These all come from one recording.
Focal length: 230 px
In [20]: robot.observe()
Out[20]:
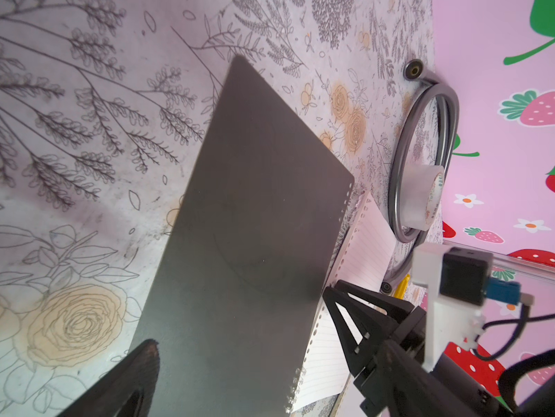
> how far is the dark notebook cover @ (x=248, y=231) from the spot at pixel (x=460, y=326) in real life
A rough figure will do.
Around 17 cm
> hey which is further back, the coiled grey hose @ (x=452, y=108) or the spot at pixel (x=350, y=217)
The coiled grey hose @ (x=452, y=108)
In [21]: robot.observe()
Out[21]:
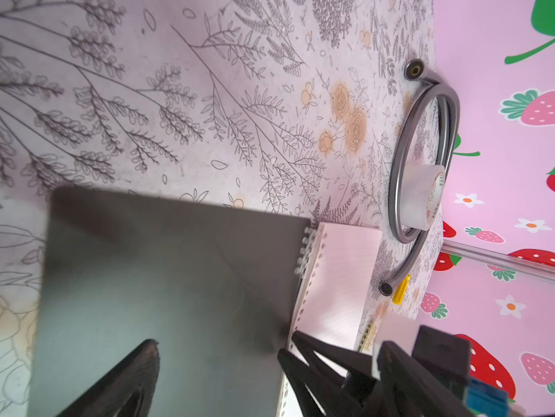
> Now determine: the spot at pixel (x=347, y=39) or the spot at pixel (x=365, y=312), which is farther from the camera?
The spot at pixel (x=365, y=312)
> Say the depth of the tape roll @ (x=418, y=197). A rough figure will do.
Around 36 cm
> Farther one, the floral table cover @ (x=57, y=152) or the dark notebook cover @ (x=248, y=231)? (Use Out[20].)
The dark notebook cover
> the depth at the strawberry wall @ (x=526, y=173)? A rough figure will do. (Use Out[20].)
Around 49 cm
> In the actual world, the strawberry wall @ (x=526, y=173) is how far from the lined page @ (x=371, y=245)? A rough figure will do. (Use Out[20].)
Around 42 cm
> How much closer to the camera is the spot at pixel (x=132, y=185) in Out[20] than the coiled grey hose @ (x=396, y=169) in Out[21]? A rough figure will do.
22 cm
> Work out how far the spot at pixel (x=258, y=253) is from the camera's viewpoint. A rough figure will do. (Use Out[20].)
Around 18 cm
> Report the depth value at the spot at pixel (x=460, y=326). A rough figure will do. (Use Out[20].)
Around 17 cm
